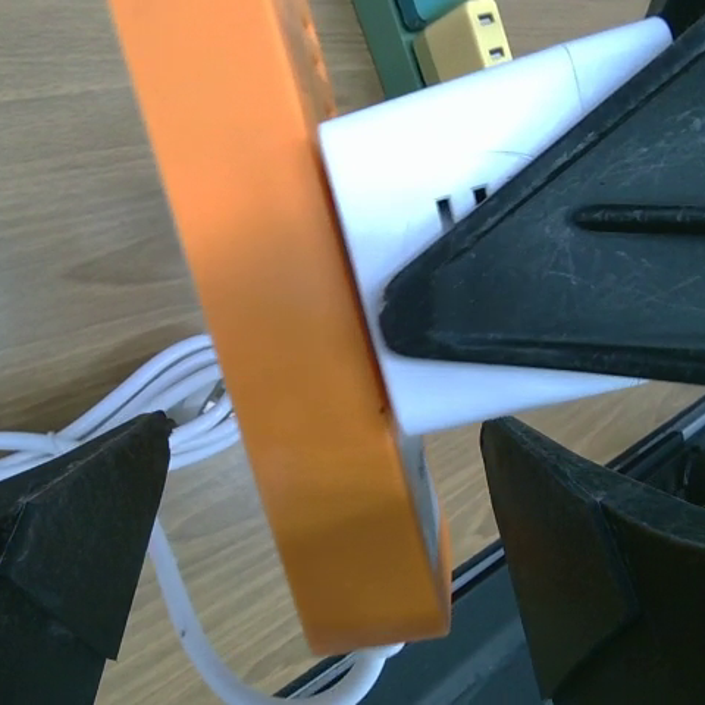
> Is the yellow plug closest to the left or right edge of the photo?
right
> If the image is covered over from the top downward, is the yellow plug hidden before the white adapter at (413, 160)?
yes
